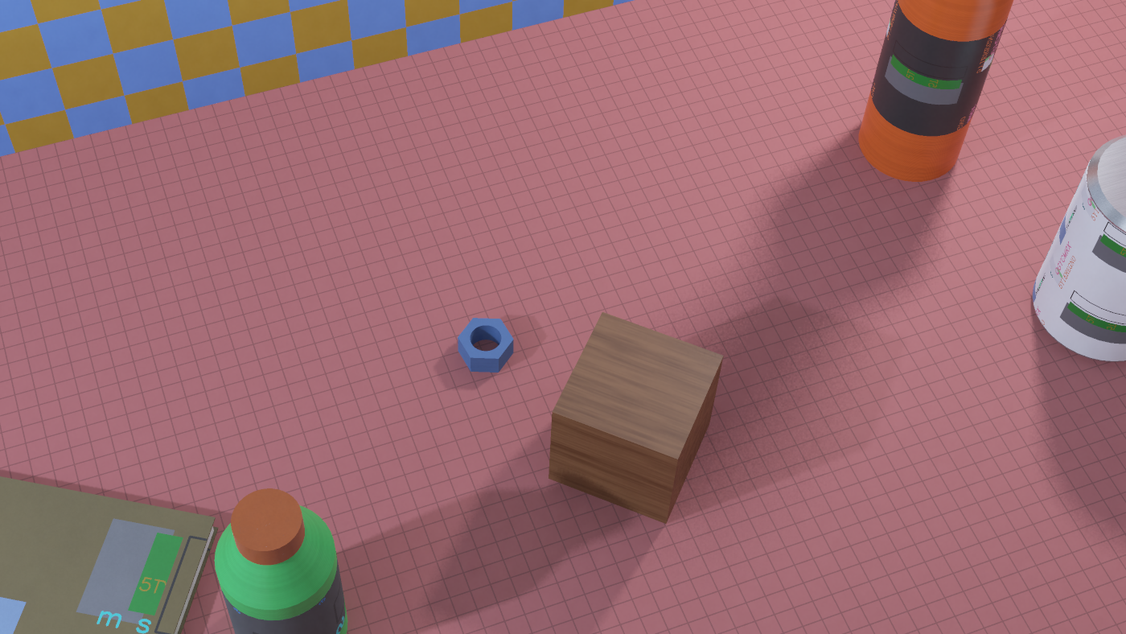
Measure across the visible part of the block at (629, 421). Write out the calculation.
True size ≈ 8.9 cm
Edges: (600, 497), (663, 334)
Size in pixels = √((663 − 600)² + (497 − 334)²) = 175 px
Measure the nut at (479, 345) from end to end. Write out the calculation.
True size ≈ 2.9 cm
Edges: (458, 345), (513, 345)
Size in pixels = 513 − 458 = 55 px
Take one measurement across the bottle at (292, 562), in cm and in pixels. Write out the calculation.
True size ≈ 5.2 cm
Edges: (217, 575), (336, 556)
Size in pixels = √((336 − 217)² + (575 − 556)²) = 121 px
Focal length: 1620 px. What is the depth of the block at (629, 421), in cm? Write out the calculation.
Distance = focal length × true size / size in pixels = 1620 × 8.9 / 175 = 82.4 cm
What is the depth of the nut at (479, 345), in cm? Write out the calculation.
Distance = focal length × true size / size in pixels = 1620 × 2.9 / 55 = 85.4 cm
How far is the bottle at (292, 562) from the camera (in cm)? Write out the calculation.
Distance = focal length × true size / size in pixels = 1620 × 5.2 / 121 = 69.6 cm
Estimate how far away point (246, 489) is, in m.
0.818
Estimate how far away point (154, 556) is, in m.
0.783
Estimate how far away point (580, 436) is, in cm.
78.3
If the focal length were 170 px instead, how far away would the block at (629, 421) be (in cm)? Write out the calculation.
Distance = focal length × true size / size in pixels = 170 × 8.9 / 175 = 8.6 cm
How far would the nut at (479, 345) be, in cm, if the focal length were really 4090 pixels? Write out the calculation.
Distance = focal length × true size / size in pixels = 4090 × 2.9 / 55 = 215.7 cm
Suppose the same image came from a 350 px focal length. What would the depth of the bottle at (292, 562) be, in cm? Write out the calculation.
Distance = focal length × true size / size in pixels = 350 × 5.2 / 121 = 15.0 cm
